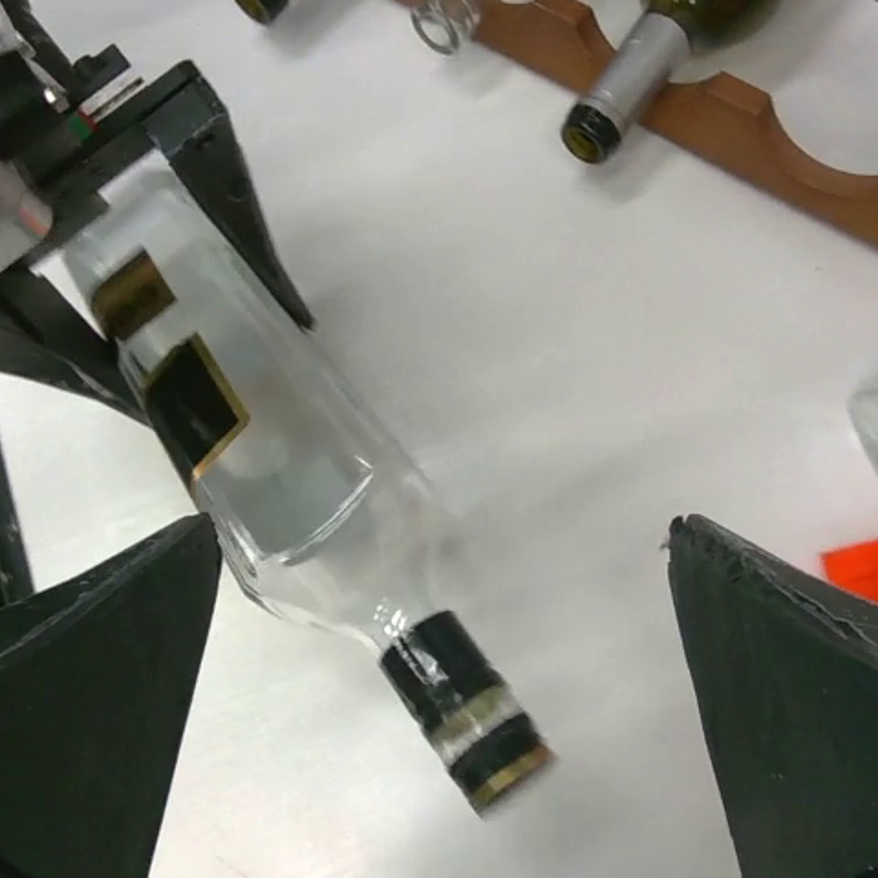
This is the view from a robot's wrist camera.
Input: Trimming a strip off just one side edge, which side, left or right, would you crop to cut out the black cap at (478, 727) but keep the wine bottle at (337, 535)?
Output: right
Input: If the picture were flipped upside down, would the black cap at (478, 727) be below the wine bottle at (337, 535)?
Output: no
